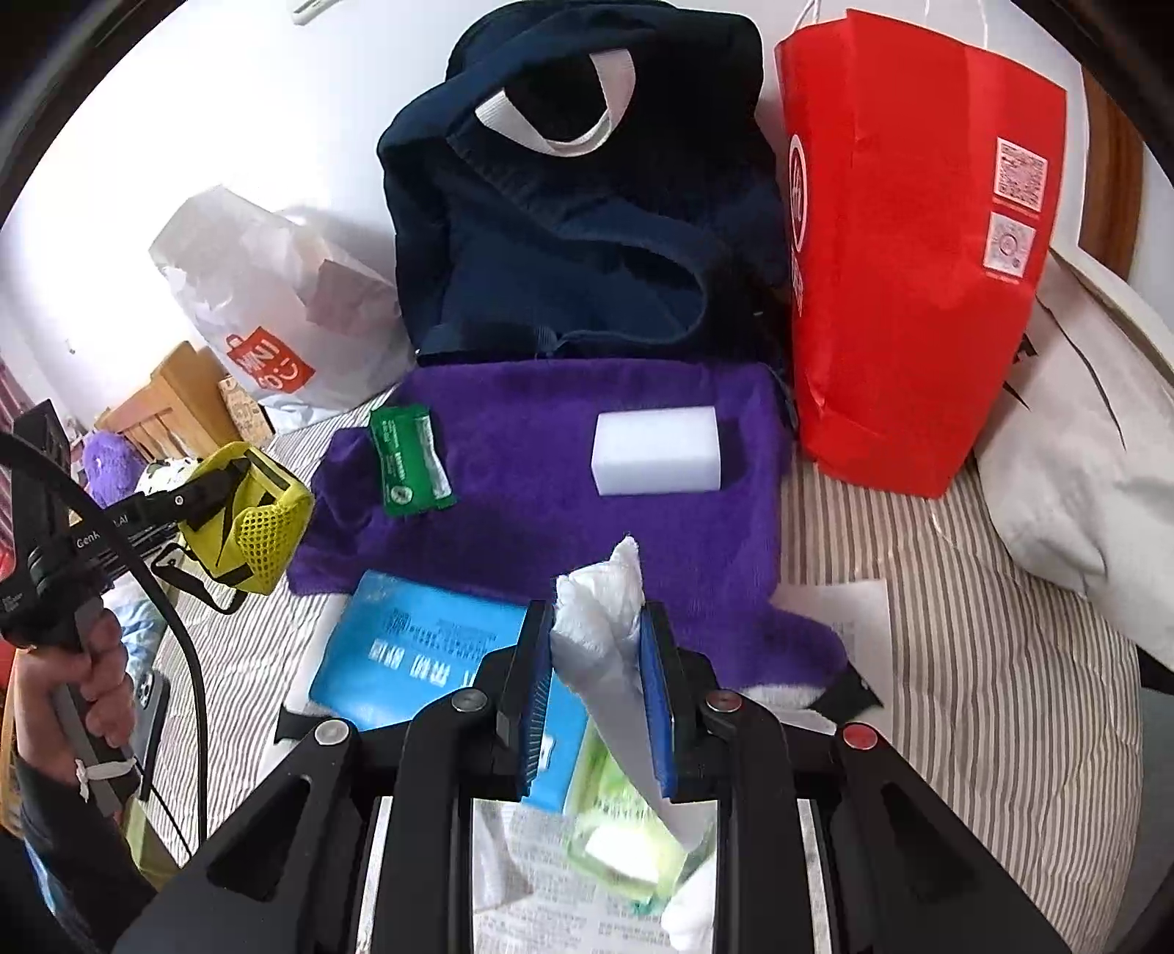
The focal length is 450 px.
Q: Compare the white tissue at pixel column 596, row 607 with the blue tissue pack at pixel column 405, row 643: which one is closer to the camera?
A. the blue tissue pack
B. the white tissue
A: B.
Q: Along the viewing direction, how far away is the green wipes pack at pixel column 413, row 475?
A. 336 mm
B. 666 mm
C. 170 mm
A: A.
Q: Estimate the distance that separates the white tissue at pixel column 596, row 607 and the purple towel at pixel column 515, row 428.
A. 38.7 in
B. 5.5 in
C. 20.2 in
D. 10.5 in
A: D.
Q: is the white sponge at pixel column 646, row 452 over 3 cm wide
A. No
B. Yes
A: B.
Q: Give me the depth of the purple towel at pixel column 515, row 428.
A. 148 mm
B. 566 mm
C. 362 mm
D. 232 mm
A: C.
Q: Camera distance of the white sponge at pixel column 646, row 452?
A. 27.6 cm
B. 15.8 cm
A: A.
